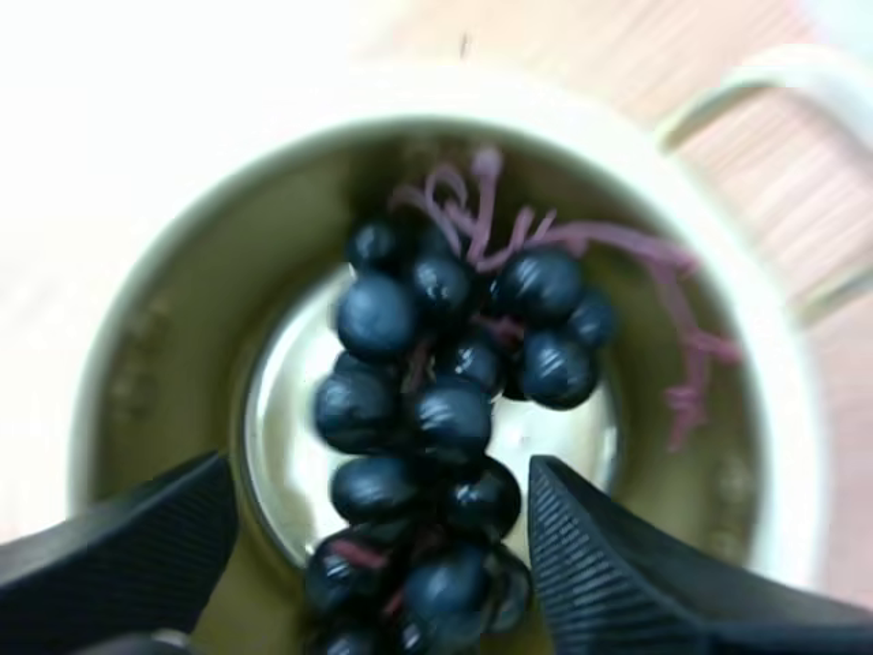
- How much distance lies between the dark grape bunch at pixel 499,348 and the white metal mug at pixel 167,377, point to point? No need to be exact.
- 89 mm
